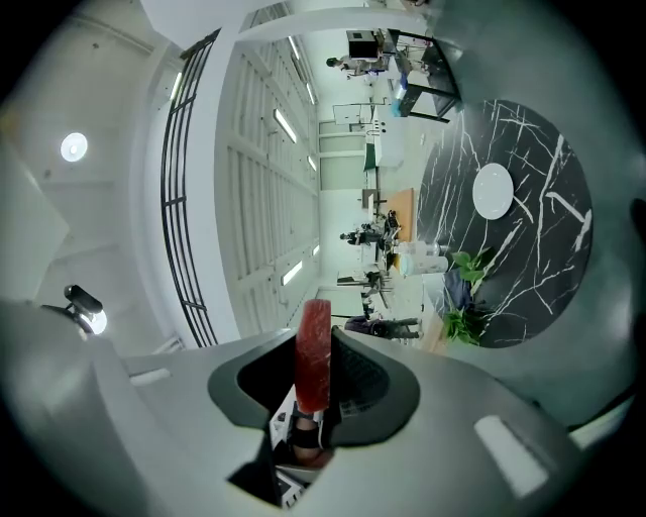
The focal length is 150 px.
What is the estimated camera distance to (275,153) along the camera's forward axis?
2.944 meters

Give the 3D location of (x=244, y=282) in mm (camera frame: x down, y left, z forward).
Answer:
(393, 1112, 2113)

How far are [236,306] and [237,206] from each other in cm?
139.6

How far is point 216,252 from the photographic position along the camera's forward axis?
4.724 feet

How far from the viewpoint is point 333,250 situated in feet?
23.438

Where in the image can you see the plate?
[492, 190]

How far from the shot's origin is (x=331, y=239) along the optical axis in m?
7.034

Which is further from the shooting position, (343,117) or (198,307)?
(343,117)

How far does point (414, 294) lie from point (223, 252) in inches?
136.29

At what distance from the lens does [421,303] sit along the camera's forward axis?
8.310ft

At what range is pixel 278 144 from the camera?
3031mm

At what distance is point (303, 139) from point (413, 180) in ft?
13.096

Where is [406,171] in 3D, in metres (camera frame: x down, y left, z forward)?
(-2.056, -2.100, 3.135)

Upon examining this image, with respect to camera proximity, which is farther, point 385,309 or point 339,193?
point 339,193

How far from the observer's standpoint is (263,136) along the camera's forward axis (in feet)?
7.983

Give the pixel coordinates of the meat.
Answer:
(313,347)

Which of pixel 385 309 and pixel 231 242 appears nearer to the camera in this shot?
pixel 231 242

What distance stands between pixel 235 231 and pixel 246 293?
985 mm

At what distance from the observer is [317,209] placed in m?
6.810
